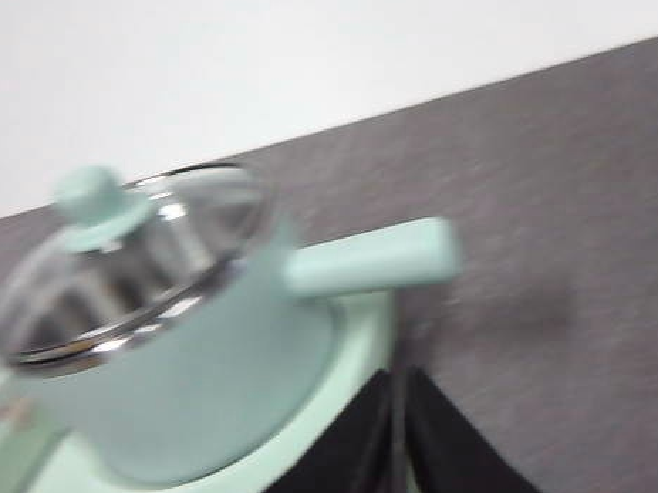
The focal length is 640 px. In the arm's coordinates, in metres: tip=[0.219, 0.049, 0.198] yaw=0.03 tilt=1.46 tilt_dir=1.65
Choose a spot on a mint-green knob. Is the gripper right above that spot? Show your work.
Mint-green knob: pixel (101, 210)
Going straight down, the gripper lands: below the picture
Offset right in the picture ≈ -0.149 m
Offset up in the picture ≈ 0.182 m
Picture right, in the arm's axes = (cos(yaw), sin(yaw)) = (cos(0.03), sin(0.03)) = (1.000, 0.030)
Picture up, in the arm's axes = (-sin(yaw), cos(yaw)) = (-0.030, 1.000)
Move = offset right × picture right + offset up × picture up = -0.149 × (1.000, 0.030) + 0.182 × (-0.030, 1.000) = (-0.154, 0.178) m
Goal = tip + move = (0.219, 0.049) + (-0.154, 0.178) = (0.065, 0.227) m
Distance to move = √((-0.154)² + 0.178²) = 0.235 m
Lined up (within 0.02 m)? 0.235 ≥ 0.02, so no
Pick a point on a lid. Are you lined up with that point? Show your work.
Lid: pixel (148, 246)
Going straight down, the gripper lands: below the picture
Offset right in the picture ≈ -0.138 m
Offset up in the picture ≈ 0.179 m
Picture right, in the arm's axes = (cos(yaw), sin(yaw)) = (cos(0.03), sin(0.03)) = (1.000, 0.030)
Picture up, in the arm's axes = (-sin(yaw), cos(yaw)) = (-0.030, 1.000)
Move = offset right × picture right + offset up × picture up = -0.138 × (1.000, 0.030) + 0.179 × (-0.030, 1.000) = (-0.143, 0.175) m
Goal = tip + move = (0.219, 0.049) + (-0.143, 0.175) = (0.076, 0.224) m
Distance to move = √((-0.143)² + 0.175²) = 0.226 m
Lined up (within 0.02 m)? 0.226 ≥ 0.02, so no
